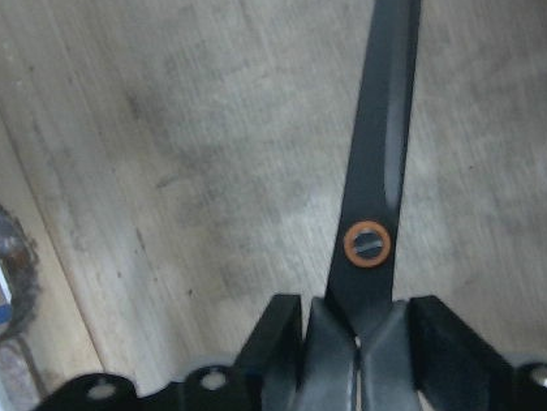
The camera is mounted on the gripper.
Question: Has the point at [499, 311] got more than 10cm of space between it and the camera?
A. No
B. Yes
Answer: B.

Question: Report the depth value at the point at [304, 367].
A. 23.4cm
B. 14.1cm
Answer: B.

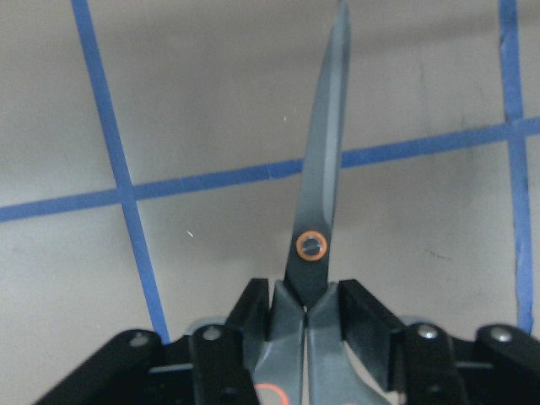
Question: Has the point at [266, 78] got more than 60cm of space between it and the camera?
A. No
B. Yes
Answer: A.

Question: Report the depth value at the point at [42, 199].
A. 15.5cm
B. 25.4cm
Answer: B.

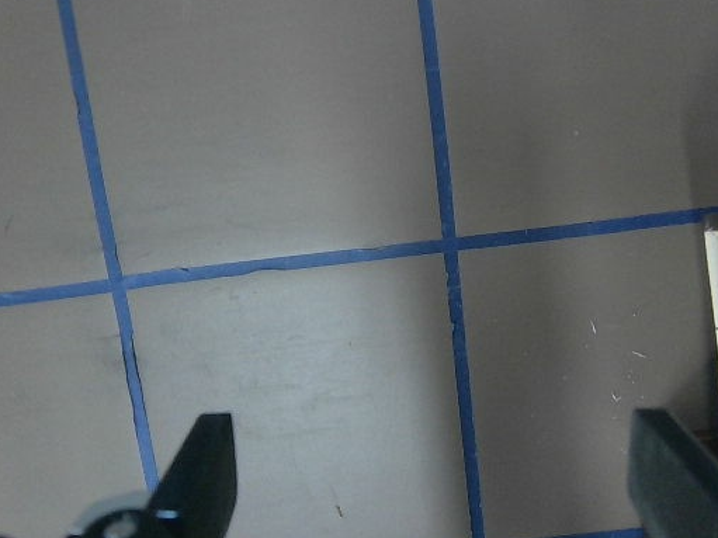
Question: Has the point at [699, 82] got more than 60cm of space between it and the camera?
A. No
B. Yes
Answer: A.

Question: Report the depth value at the point at [611, 537].
A. 84.1cm
B. 49.0cm
Answer: B.

